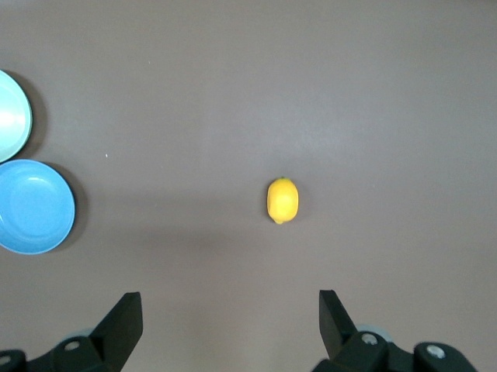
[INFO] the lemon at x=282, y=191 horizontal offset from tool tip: Right 7.5 cm
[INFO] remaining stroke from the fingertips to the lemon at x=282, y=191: 41.2 cm
